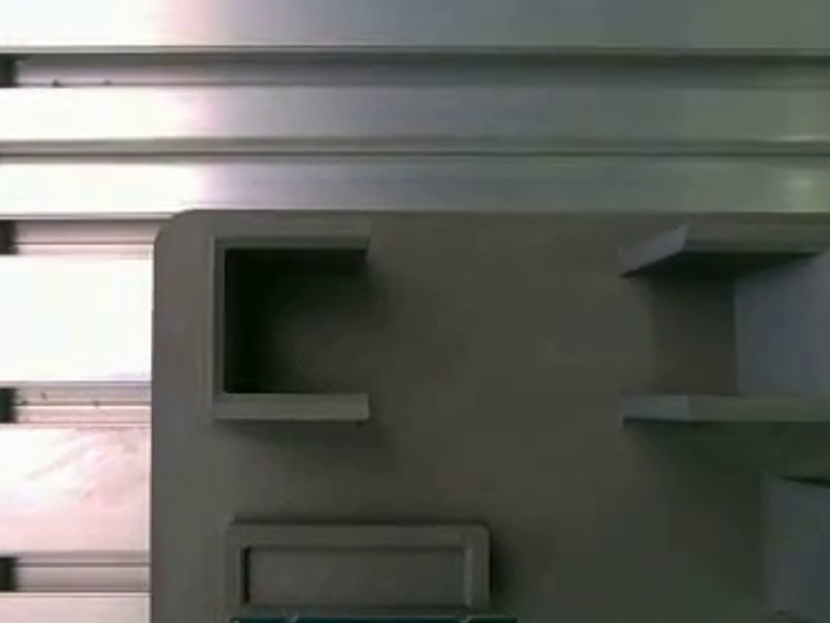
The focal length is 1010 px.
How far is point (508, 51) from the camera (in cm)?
24.0
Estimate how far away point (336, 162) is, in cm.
23.9
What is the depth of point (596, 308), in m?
0.23
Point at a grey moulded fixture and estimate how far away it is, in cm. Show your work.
Location: (773, 281)
Edges: (734, 223), (734, 419)
Apparent span = 419 - 223 = 196 px
True span ≈ 3.9 cm
Depth = focal length · true span / apparent span = 1010 · 3.9 / 196 = 20.1 cm
